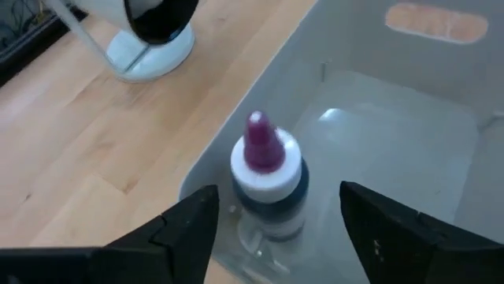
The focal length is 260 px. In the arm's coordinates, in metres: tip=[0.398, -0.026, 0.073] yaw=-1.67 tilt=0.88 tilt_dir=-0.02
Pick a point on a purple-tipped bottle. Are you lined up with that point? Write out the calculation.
Purple-tipped bottle: at (266, 177)
Going straight down, the gripper lands at: (277, 189)
Error right in the picture ≈ -0.004 m
Error up in the picture ≈ -0.002 m
Picture right, in the arm's axes = (cos(yaw), sin(yaw)) = (cos(-1.67), sin(-1.67)) = (-0.099, -0.995)
Picture up, in the arm's axes = (-sin(yaw), cos(yaw)) = (0.995, -0.099)
Move = error right · picture right + error up · picture up = -0.004 · (-0.099, -0.995) + (-0.002) · (0.995, -0.099) = (-0.002, 0.004) m
Target = tip + move = (0.398, -0.026) + (-0.002, 0.004) = (0.396, -0.022) m
Distance to move = √((-0.002)² + 0.004²) = 0.004 m
Lined up (within 0.02 m)? 0.004 < 0.02, so yes
